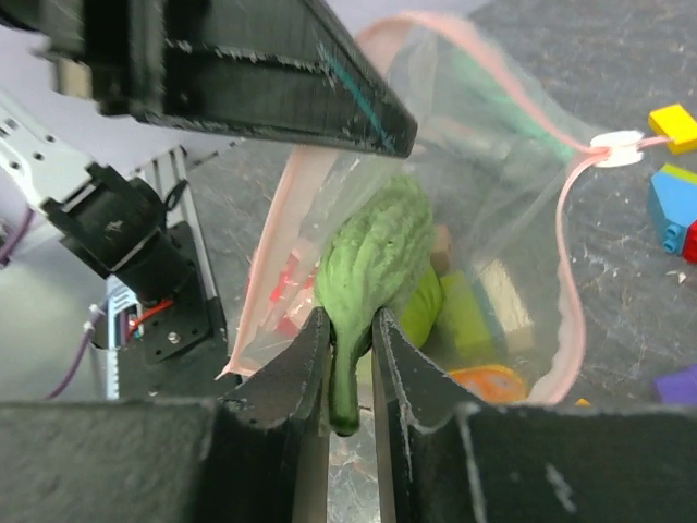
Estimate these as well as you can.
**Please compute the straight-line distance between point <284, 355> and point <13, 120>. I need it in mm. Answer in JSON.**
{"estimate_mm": 406}

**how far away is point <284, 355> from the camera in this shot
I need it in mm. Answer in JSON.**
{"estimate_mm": 102}

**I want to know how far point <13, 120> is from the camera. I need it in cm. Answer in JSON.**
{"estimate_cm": 38.5}

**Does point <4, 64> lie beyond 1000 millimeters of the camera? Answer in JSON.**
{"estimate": false}

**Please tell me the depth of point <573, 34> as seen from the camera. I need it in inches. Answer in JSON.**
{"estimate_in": 22.3}

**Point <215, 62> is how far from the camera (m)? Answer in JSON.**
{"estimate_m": 0.145}

